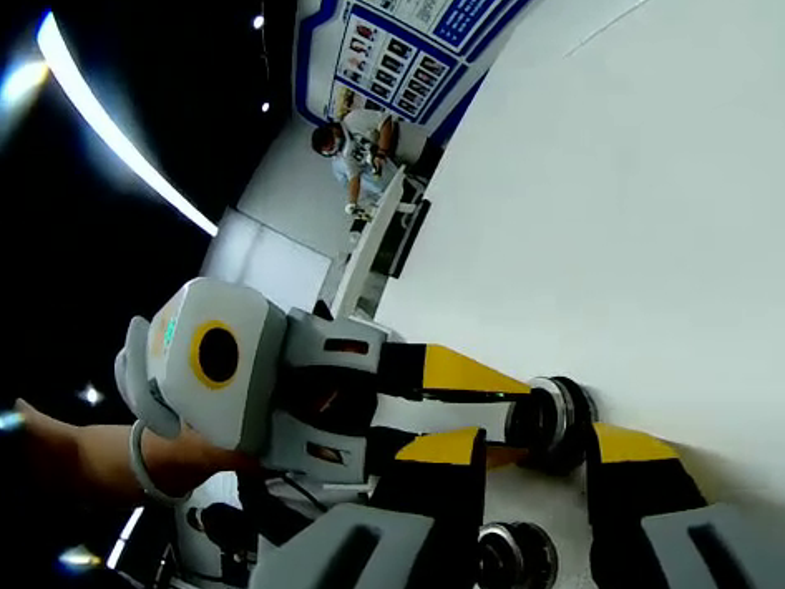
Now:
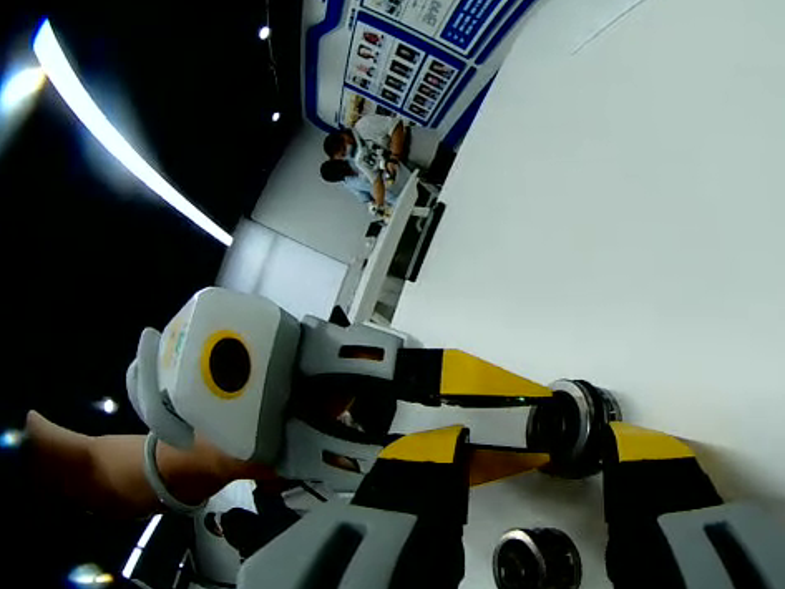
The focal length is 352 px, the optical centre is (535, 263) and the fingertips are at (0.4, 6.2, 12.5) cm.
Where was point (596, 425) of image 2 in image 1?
[577, 423]
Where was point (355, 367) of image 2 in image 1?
[340, 360]
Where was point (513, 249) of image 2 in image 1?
[497, 248]
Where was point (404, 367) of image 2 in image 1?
[387, 361]
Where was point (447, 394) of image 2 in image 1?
[429, 388]
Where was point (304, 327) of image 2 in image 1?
[290, 320]
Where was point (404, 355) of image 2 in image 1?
[387, 350]
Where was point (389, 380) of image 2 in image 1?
[372, 374]
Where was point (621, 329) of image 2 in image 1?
[601, 327]
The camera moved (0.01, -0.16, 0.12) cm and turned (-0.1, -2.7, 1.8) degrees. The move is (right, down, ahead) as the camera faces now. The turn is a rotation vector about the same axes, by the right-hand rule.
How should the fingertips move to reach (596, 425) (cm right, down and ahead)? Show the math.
In image 1: (577, 423)
Lens distortion: small
Corrected for the turn = (577, 423) rotated by (0.1, 2.7, -1.8) degrees = (599, 422)
Shift in x = 599 - 596 = 3 px, too small to triangulate
Depth: about 12.0 cm
Right of the camera: about 2.3 cm
Down from the camera: about 6.0 cm
Offset = (right, down, depth) - fingertips = (2.3, 6.0, 12.0) - (0.4, 6.2, 12.5) = (1.9, -0.2, -0.5) cm
Is that point where the fingertips would close? yes
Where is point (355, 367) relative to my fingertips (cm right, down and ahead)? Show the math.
In image 1: (340, 360)
Lens distortion: too large to triangulate
Depth: about 14.1 cm
Right of the camera: about -8.2 cm
Down from the camera: about 4.8 cm
Offset = (right, down, depth) - fingertips = (-8.2, 4.8, 14.1) - (0.4, 6.2, 12.5) = (-8.6, -1.4, 1.6) cm
Is that point where the fingertips would close? no
